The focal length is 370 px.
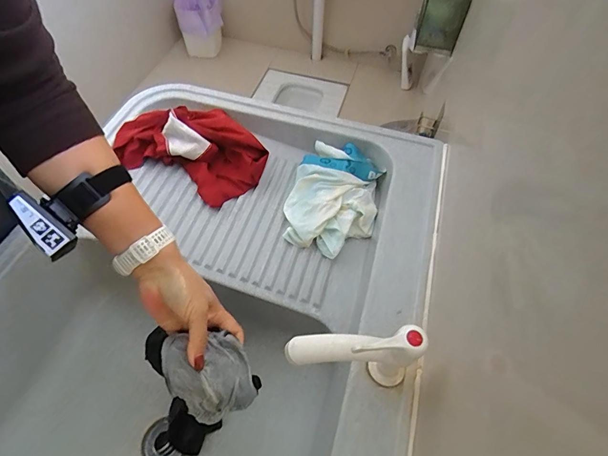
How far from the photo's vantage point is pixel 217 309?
1.423 feet

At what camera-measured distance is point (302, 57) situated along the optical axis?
5.229 feet

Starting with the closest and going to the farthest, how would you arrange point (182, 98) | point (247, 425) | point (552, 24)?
point (552, 24) → point (247, 425) → point (182, 98)

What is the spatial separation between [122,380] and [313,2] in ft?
4.663

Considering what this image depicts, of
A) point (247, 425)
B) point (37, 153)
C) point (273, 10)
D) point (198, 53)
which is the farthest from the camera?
point (198, 53)

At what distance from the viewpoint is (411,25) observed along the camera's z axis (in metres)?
1.312

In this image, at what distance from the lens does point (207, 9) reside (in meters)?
1.520

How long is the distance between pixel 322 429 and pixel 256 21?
1.505m

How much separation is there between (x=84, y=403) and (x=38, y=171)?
38.1cm

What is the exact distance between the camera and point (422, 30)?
80.3cm

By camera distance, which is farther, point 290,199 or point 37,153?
point 290,199

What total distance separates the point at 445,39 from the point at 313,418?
0.778 m

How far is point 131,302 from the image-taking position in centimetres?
60.8

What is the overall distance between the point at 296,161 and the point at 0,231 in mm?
435

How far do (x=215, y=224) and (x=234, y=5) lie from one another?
50.77 inches

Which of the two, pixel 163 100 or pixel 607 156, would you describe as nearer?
pixel 607 156

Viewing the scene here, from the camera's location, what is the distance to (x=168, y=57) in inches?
64.16

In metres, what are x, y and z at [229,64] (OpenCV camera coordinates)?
(-0.326, -0.717, 1.625)

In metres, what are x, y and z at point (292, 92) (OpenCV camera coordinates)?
(-0.050, -0.582, 1.594)

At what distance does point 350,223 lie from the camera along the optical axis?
1.872 feet

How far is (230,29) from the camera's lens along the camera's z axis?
156.6 cm

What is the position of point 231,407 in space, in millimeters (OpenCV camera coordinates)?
(-82, 202, 418)
